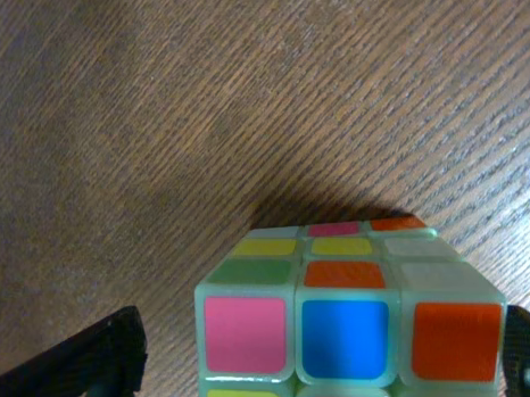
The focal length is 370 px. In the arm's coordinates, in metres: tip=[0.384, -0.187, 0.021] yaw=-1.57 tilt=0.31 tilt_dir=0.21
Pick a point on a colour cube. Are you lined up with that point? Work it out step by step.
Colour cube: at (346, 306)
Where the gripper would land: (310, 327)
Error right in the image ≈ 0.008 m
Error up in the image ≈ 0.019 m
Image right, in the arm's axes = (cos(yaw), sin(yaw)) = (cos(-1.57), sin(-1.57)) = (0.001, -1.000)
Image up, in the arm's axes = (-sin(yaw), cos(yaw)) = (1.000, 0.001)
Move = error right × image right + error up × image up = 0.008 × (0.001, -1.000) + 0.019 × (1.000, 0.001) = (0.019, -0.008) m
New position = tip + move = (0.384, -0.187) + (0.019, -0.008) = (0.403, -0.195) m
Length of the move = √(0.019² + (-0.008)²) = 0.021 m
Lined up (within 0.02 m)? 0.021 ≥ 0.02, so no
